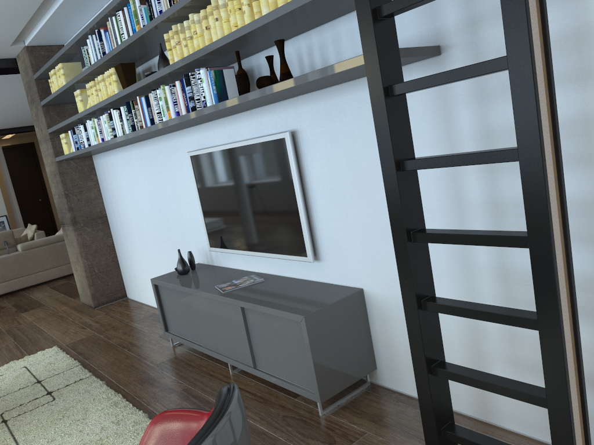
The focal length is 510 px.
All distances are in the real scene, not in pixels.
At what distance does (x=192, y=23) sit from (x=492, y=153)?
213 centimetres

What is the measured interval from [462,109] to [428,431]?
134 cm

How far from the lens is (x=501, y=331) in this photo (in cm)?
231

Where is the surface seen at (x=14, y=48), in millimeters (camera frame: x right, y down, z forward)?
(-3029, -1871, 5522)

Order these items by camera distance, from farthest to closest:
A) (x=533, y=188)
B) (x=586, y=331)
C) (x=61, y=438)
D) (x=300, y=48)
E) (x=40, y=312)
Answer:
(x=40, y=312), (x=61, y=438), (x=300, y=48), (x=586, y=331), (x=533, y=188)

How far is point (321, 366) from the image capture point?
2754 mm

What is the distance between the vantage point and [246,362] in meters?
3.33

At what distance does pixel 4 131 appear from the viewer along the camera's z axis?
1244cm

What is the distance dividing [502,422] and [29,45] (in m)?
5.69

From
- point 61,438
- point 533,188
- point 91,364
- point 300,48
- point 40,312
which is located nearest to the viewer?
point 533,188

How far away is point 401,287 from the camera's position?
1973mm

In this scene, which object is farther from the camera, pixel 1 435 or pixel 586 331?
pixel 1 435

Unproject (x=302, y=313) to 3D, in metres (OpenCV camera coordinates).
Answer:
(0.03, 0.48, 2.72)

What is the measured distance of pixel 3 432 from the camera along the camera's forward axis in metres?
3.30

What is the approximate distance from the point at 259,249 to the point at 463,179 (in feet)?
5.56

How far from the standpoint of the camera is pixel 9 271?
25.3ft

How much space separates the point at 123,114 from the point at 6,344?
2912 millimetres

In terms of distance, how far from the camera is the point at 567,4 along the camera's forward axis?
1.78m

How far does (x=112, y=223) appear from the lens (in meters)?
6.00

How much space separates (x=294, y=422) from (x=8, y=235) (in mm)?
6732

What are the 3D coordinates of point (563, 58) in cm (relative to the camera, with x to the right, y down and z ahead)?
(95, -58, 183)

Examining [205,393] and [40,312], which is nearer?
[205,393]

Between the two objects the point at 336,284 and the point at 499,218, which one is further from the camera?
the point at 336,284
